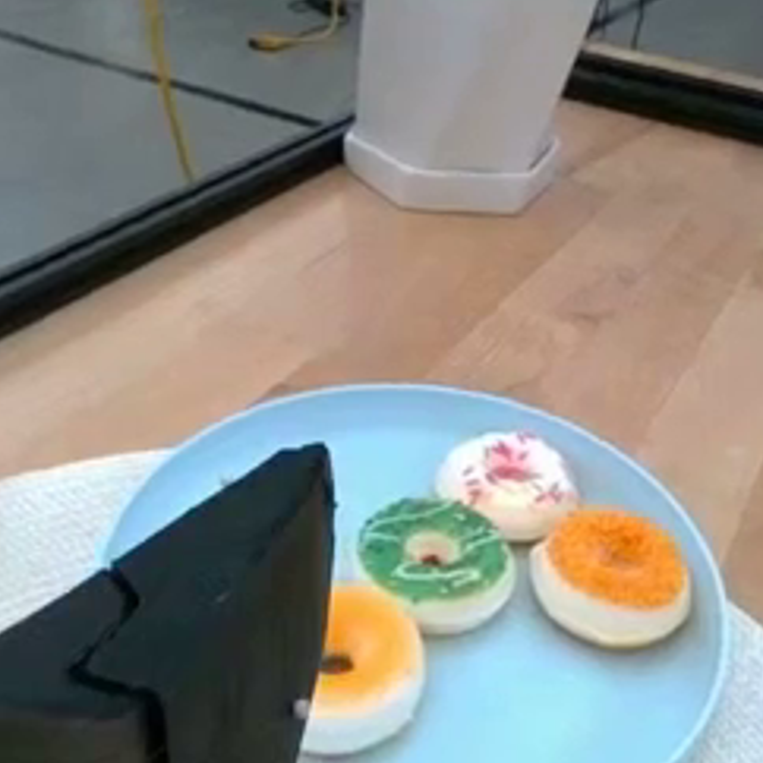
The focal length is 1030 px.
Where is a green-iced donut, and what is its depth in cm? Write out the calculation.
Position in the image: (436, 562)
Endpoints: (382, 508), (498, 611)
Size in the image = sqrt((498 - 382)**2 + (611 - 508)**2) = 155 px
Actual size ~ 5.0 cm
Depth = focal length * actual size / size in the image = 1030 * 5.0 / 155 = 33.2 cm
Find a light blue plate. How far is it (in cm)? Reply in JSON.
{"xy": [556, 729], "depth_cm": 28.5}
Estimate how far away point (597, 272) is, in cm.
54.0
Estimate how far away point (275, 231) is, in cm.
54.8
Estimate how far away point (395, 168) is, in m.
0.58
